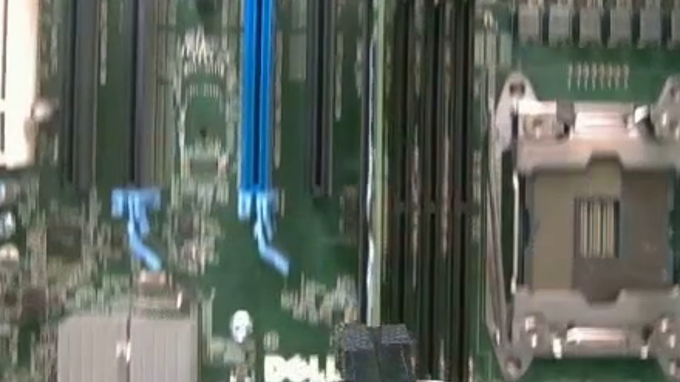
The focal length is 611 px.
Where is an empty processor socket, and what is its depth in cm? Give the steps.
Position in the image: (599, 227)
Edges: (601, 103), (601, 356)
Span in pixels = 356 − 103 = 253 px
Actual span ≈ 8.5 cm
Distance = focal length × actual span ÷ span in pixels = 611 × 8.5 ÷ 253 = 20.5 cm
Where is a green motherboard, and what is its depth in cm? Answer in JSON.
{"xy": [206, 142], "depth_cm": 20.8}
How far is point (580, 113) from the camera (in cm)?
20.5
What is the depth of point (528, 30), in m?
0.204
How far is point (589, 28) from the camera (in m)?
0.203
